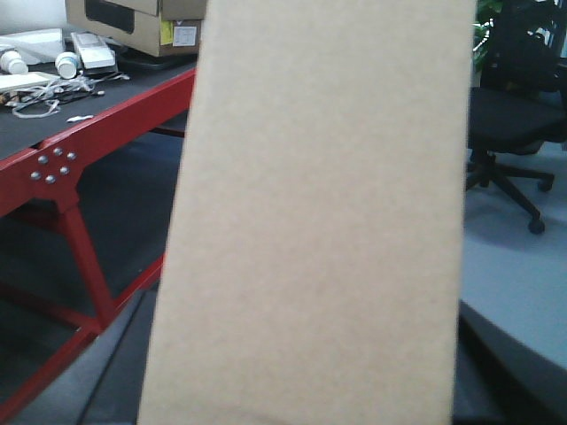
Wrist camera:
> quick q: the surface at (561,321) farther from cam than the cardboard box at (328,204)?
Yep.
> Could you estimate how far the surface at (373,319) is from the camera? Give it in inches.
Roughly 2.9 in.
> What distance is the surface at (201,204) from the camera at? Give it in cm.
Roughly 7.6 cm.
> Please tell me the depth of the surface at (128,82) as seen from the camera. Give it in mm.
Roughly 1152 mm.
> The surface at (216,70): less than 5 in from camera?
Yep.
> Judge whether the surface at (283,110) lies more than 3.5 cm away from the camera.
Yep.
